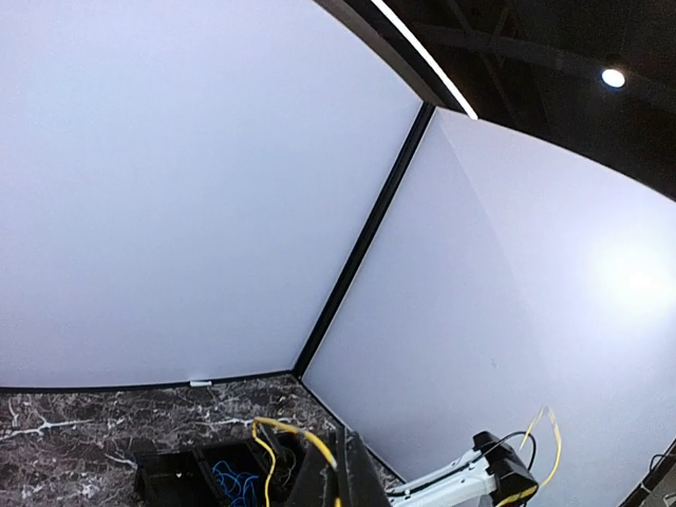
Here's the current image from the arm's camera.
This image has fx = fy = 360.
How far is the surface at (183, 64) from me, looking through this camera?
The estimated depth of the surface at (183, 64) from the camera is 53.1 centimetres.

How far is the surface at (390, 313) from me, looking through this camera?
The estimated depth of the surface at (390, 313) from the camera is 101.2 centimetres.

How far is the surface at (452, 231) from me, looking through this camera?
The estimated depth of the surface at (452, 231) from the camera is 91.6 centimetres.

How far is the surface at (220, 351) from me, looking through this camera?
The estimated depth of the surface at (220, 351) from the camera is 90.9 centimetres.

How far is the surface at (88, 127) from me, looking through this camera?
The estimated depth of the surface at (88, 127) from the camera is 47.4 centimetres.

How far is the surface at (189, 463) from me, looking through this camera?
The estimated depth of the surface at (189, 463) from the camera is 57.0 centimetres.

